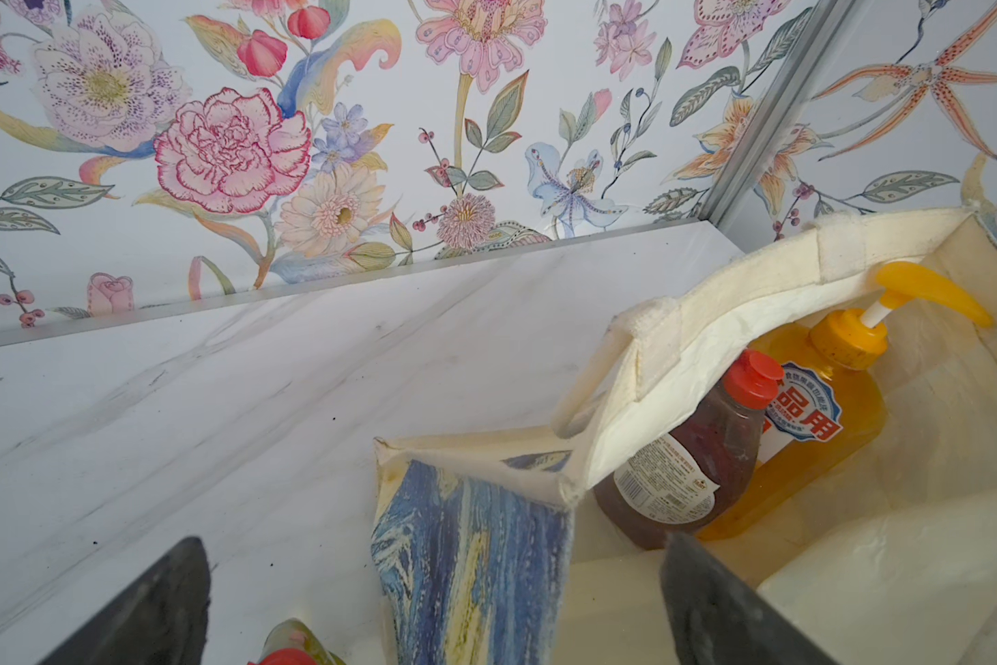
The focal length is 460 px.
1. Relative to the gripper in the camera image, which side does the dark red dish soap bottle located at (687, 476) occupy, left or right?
right
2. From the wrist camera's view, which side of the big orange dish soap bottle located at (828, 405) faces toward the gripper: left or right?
left
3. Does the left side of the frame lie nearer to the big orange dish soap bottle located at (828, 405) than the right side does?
no
